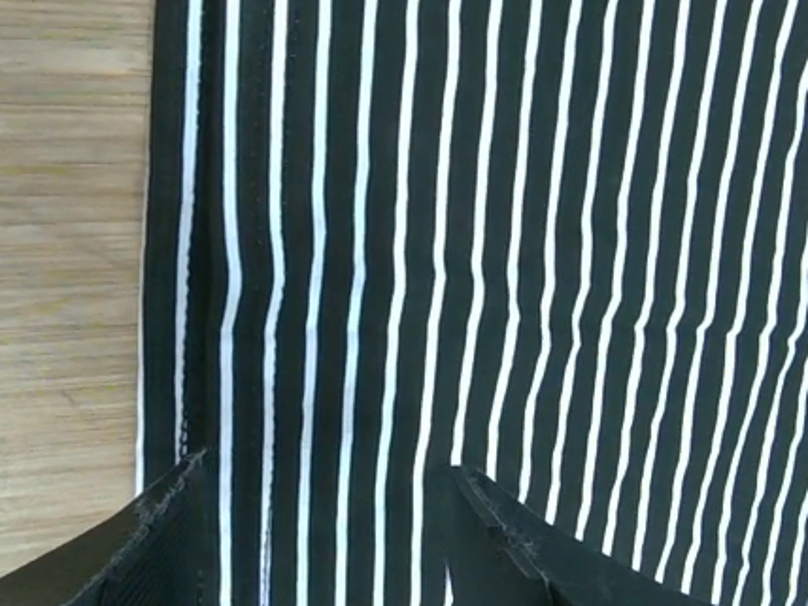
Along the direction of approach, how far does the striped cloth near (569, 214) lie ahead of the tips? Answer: 2.6 in
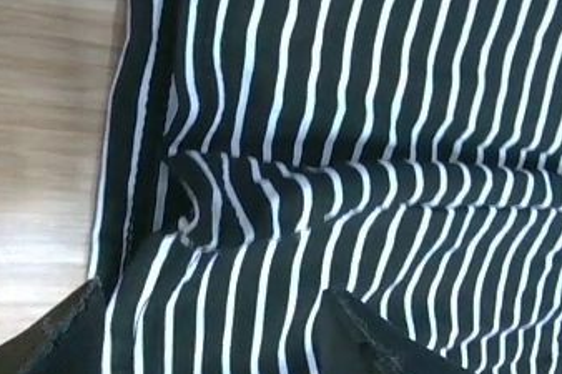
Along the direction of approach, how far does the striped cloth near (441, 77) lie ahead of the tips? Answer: 3.0 in
